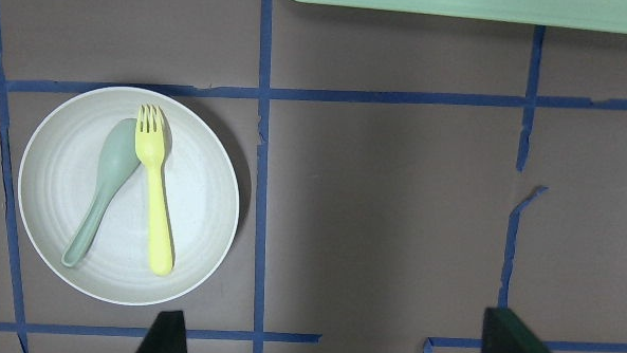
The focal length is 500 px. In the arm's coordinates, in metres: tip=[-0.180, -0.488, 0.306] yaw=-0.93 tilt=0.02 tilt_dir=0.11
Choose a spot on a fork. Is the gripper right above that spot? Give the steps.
Fork: at (157, 203)
Spot straight below the gripper: (314, 178)
Gap right in the image ≈ -0.145 m
Gap up in the image ≈ -0.019 m
Image right, in the arm's axes = (cos(yaw), sin(yaw)) = (cos(-0.93), sin(-0.93)) = (0.598, -0.802)
Image up, in the arm's axes = (-sin(yaw), cos(yaw)) = (0.802, 0.598)
Move = gap right × image right + gap up × image up = -0.145 × (0.598, -0.802) + (-0.019) × (0.802, 0.598) = (-0.102, 0.105) m
New position = tip + move = (-0.180, -0.488) + (-0.102, 0.105) = (-0.282, -0.383) m
Distance to move = √((-0.102)² + 0.105²) = 0.146 m
Lined up (within 0.02 m)? 0.146 ≥ 0.02, so no
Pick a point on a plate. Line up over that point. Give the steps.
Plate: at (205, 191)
Spot straight below the gripper: (314, 178)
Gap right in the image ≈ -0.102 m
Gap up in the image ≈ -0.011 m
Image right, in the arm's axes = (cos(yaw), sin(yaw)) = (cos(-0.93), sin(-0.93)) = (0.598, -0.802)
Image up, in the arm's axes = (-sin(yaw), cos(yaw)) = (0.802, 0.598)
Move = gap right × image right + gap up × image up = -0.102 × (0.598, -0.802) + (-0.011) × (0.802, 0.598) = (-0.070, 0.075) m
New position = tip + move = (-0.180, -0.488) + (-0.070, 0.075) = (-0.250, -0.413) m
Distance to move = √((-0.070)² + 0.075²) = 0.103 m
Already lined up (within 0.02 m)? 0.103 ≥ 0.02, so no
